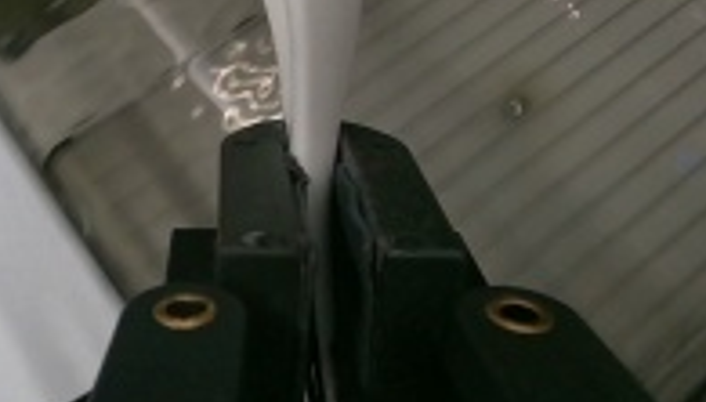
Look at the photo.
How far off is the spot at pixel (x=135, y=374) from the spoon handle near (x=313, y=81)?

That's roughly 4.3cm.

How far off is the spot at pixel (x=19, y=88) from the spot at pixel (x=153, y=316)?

That's roughly 19.8cm.

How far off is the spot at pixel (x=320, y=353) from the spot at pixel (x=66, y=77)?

That's roughly 18.4cm.

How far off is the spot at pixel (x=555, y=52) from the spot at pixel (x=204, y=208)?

That's roughly 12.3cm.

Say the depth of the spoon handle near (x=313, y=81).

Its depth is about 9.3cm.

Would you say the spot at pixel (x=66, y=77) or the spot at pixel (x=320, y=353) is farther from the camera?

The spot at pixel (x=66, y=77) sits farther back.

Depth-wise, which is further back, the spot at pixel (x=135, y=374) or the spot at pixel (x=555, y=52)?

The spot at pixel (x=555, y=52) is further away.

